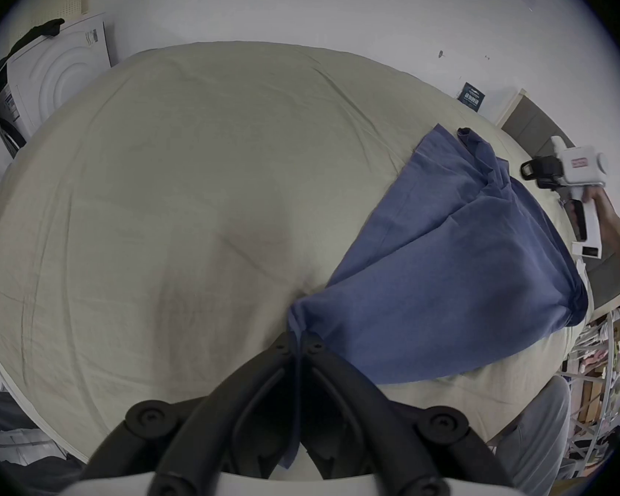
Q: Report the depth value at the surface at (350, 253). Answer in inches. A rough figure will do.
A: Approximately 6 in.
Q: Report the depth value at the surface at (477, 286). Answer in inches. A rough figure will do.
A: Approximately 6 in.
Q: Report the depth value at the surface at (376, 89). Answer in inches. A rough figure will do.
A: Approximately 14 in.
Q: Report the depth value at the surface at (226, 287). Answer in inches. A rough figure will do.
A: Approximately 5 in.
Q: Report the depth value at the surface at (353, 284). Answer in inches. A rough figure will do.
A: Approximately 5 in.
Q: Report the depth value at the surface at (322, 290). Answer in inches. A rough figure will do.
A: Approximately 5 in.
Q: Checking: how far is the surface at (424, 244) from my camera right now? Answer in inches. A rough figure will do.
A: I'd estimate 7 in.
